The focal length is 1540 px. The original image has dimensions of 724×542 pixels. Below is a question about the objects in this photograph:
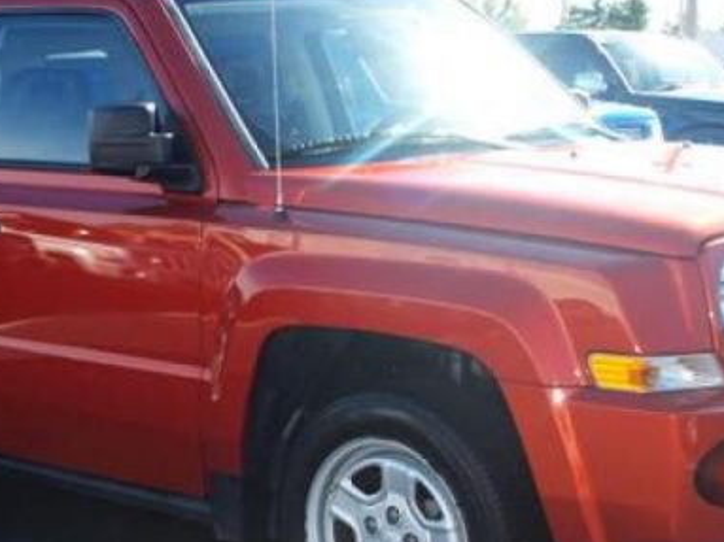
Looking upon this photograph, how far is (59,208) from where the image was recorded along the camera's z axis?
479 cm

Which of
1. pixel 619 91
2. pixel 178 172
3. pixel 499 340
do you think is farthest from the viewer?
pixel 619 91

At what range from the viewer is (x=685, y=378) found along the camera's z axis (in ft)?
11.9

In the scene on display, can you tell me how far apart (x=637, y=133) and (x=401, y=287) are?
8.50 m

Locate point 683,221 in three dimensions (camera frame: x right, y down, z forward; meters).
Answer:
(0.77, -0.12, 3.74)

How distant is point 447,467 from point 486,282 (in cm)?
50

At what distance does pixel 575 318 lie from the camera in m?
3.70

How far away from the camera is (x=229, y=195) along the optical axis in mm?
4397

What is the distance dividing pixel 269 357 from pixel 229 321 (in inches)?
6.1

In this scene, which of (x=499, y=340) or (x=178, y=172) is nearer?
(x=499, y=340)

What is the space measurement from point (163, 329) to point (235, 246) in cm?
39

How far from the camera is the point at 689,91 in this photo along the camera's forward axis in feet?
48.7

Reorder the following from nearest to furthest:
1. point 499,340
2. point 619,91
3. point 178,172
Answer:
1. point 499,340
2. point 178,172
3. point 619,91

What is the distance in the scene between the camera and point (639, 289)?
365 cm

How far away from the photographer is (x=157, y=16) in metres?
4.70

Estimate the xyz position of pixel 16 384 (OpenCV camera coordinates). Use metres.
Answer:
(-1.13, 0.37, 5.00)

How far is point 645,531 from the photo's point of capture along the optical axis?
142 inches

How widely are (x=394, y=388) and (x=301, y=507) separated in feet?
1.50

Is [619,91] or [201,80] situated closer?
[201,80]

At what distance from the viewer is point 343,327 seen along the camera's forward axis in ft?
13.4

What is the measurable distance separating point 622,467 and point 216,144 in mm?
1577

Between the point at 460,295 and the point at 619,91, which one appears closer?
the point at 460,295

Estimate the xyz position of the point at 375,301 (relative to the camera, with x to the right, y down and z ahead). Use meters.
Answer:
(0.03, 0.08, 3.99)
